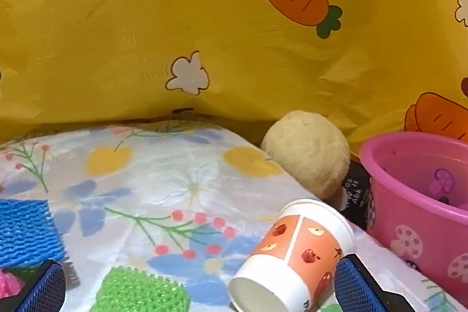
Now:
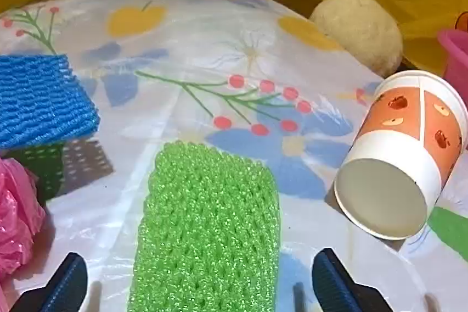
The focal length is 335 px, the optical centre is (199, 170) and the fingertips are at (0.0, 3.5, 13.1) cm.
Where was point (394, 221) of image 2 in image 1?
out of view
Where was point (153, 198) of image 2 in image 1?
[97, 304]
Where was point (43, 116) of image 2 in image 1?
[29, 248]
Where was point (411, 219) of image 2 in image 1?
out of view
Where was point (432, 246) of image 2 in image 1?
out of view
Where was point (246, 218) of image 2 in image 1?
out of view
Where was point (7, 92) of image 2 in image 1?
[7, 228]
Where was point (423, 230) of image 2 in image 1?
out of view
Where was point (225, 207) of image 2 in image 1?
[139, 311]
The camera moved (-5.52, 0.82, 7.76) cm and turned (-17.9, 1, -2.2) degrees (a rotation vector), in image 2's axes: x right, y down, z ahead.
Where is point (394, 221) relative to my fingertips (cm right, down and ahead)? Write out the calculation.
Match in image 1: out of view, so can't triangulate
Depth ≈ 14.6 cm
Right of the camera ≈ 9.8 cm
Down from the camera ≈ 2.6 cm
From the fingertips = (right, down, depth) - fingertips = (9.8, 2.6, 14.6) - (0.0, 3.5, 13.1) = (9.8, -0.9, 1.5) cm
Between the fingers? no
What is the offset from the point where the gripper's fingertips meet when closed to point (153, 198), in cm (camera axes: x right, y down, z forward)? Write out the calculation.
Match in image 1: (97, 304)
Lens distortion: too large to triangulate
Depth ≈ 14.3 cm
Right of the camera = (x - centre x) · depth / focal length = (153 - 199) · 14.3 / 335 = -2.0 cm
Down from the camera = (y - centre y) · depth / focal length = (198 - 170) · 14.3 / 335 = 1.2 cm
From the fingertips = (right, down, depth) - fingertips = (-2.0, 1.2, 14.3) - (0.0, 3.5, 13.1) = (-2.0, -2.3, 1.2) cm
Between the fingers? no
